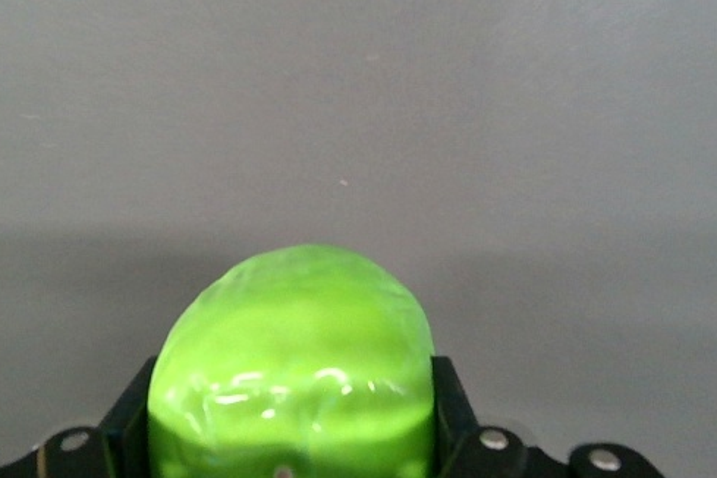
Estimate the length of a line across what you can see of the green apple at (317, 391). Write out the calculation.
Actual span ≈ 6.3 cm
Edge pixels: (150, 391), (431, 391)
Span in pixels = 431 - 150 = 281 px
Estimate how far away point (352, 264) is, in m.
0.143
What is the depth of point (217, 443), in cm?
11.6
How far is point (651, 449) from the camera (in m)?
0.297
